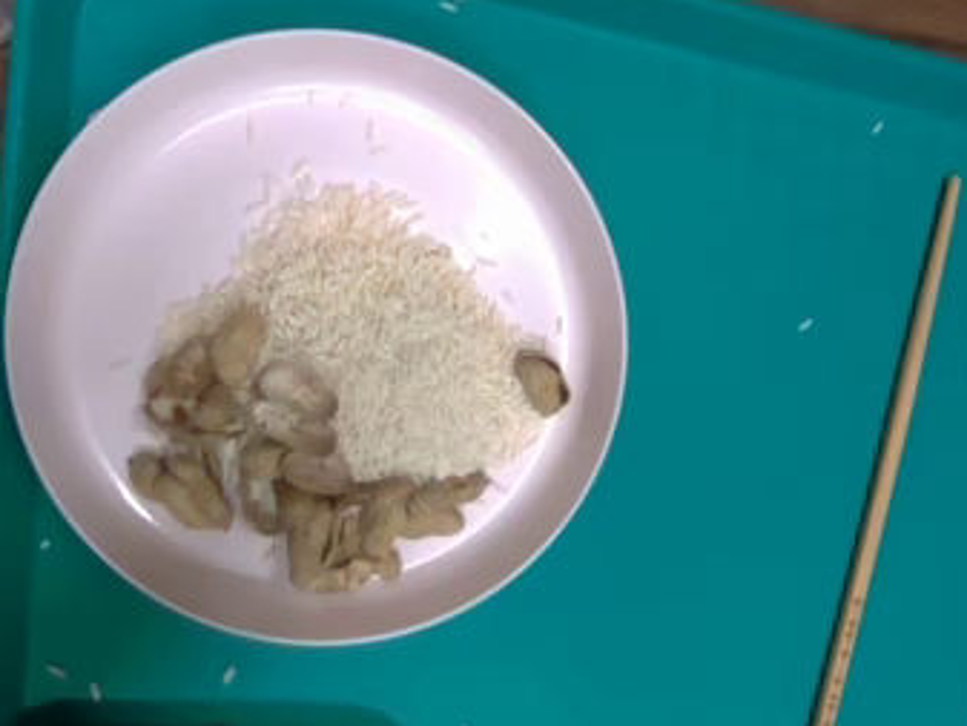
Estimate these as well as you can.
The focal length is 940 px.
[request] What's the minimum gripper opening that fits around the white plate?
[reply] 185 millimeters
[request] Is the tray at pixel <595, 710> farther from the camera than the white plate, or is it the other way around?
[reply] the tray
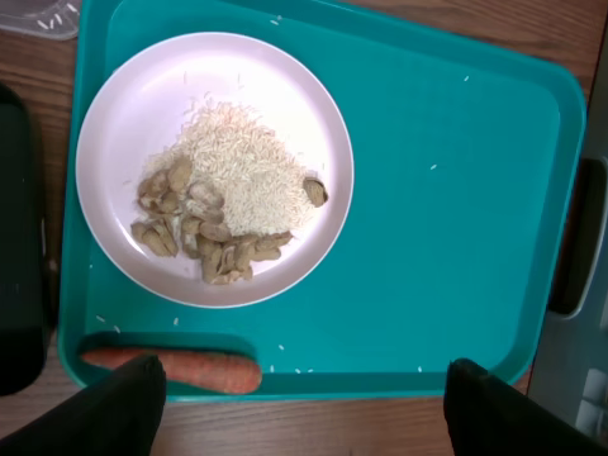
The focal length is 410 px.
[request] Is the tray at pixel <422, 295> farther from the camera than the white plate, or is it the other way around?
[reply] the tray
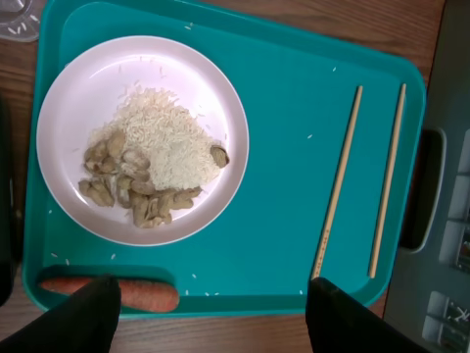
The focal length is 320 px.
[request] Is the tray at pixel <236, 269> farther from the camera than the white plate, or is it the other way around?
[reply] the tray
